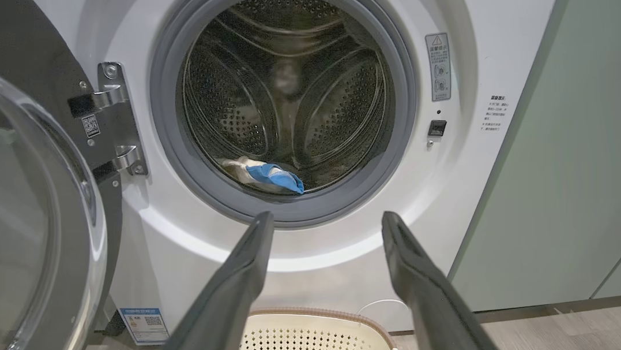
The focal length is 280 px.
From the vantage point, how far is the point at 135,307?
0.49 metres

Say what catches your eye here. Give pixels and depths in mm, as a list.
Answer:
- small code tag (90,126): 285 mm
- perforated steel drum (306,92): 406 mm

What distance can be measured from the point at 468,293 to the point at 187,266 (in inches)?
20.32

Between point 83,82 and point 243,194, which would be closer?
point 83,82

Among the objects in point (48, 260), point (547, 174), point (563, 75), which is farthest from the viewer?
point (547, 174)

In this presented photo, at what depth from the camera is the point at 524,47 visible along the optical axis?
306 mm

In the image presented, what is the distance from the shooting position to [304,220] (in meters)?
0.43

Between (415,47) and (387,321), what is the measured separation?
50.5 cm

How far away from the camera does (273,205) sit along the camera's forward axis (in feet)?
1.47

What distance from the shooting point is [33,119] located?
0.17 m

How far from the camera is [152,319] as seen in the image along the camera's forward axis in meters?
0.51

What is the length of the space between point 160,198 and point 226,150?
117 millimetres

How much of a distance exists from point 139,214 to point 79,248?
0.17 metres

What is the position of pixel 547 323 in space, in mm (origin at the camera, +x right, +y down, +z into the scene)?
(587, 368, 635)

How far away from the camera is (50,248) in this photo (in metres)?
0.26

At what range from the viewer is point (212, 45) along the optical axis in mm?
364

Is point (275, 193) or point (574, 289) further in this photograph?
point (574, 289)

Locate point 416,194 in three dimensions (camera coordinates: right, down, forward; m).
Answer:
(0.159, 0.030, 0.418)
